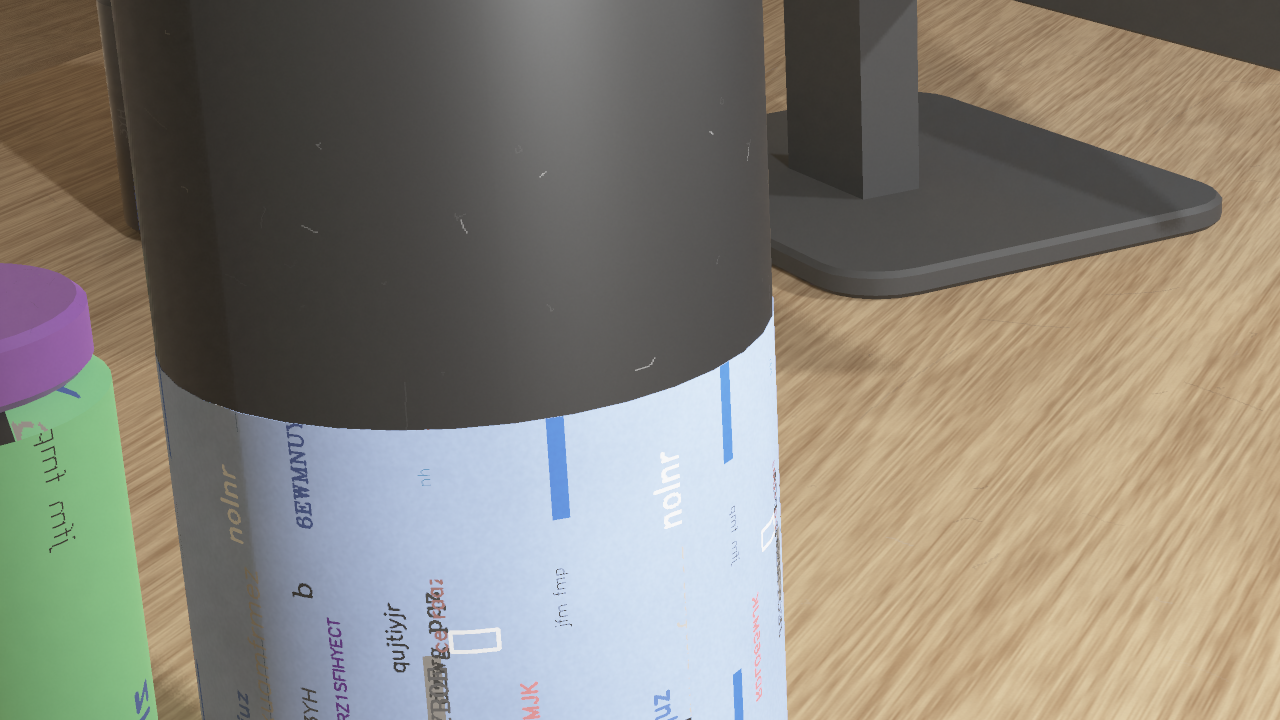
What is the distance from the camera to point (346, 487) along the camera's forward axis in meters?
0.31

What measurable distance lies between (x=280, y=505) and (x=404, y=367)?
2.8 centimetres

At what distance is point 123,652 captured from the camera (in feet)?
1.70

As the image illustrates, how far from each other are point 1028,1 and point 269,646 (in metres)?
0.56

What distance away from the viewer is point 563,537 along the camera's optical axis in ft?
1.02

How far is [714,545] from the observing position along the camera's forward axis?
32.5 cm

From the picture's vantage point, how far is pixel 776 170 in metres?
0.94

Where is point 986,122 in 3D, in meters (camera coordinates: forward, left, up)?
(0.996, -0.144, 0.099)

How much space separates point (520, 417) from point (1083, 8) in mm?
536

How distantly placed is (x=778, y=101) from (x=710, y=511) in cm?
78.0

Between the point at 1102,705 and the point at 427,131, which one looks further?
the point at 1102,705

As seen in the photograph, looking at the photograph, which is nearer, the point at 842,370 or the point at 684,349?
the point at 684,349

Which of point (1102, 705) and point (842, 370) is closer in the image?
point (1102, 705)

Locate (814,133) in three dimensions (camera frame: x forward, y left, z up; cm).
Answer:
(92.2, -6.7, 8.7)

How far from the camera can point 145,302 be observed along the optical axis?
0.86m

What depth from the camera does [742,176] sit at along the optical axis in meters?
0.32

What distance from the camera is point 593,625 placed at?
315mm

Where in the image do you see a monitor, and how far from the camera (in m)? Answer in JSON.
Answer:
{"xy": [969, 159], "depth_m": 0.944}
